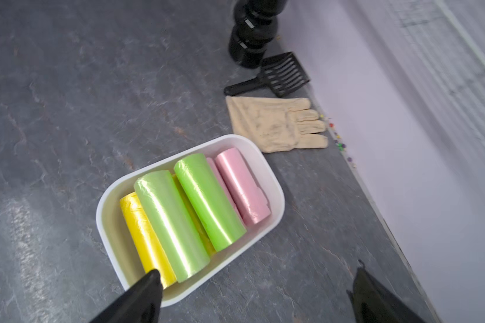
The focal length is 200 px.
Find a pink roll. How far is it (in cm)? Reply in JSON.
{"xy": [249, 197], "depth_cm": 33.3}
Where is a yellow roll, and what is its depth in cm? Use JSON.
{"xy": [147, 244], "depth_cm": 25.1}
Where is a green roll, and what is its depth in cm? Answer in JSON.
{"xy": [225, 229], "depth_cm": 26.2}
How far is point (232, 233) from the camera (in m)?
0.264
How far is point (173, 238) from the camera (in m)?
0.241
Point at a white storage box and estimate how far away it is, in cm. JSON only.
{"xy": [111, 223], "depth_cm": 24.6}
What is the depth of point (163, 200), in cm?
25.0
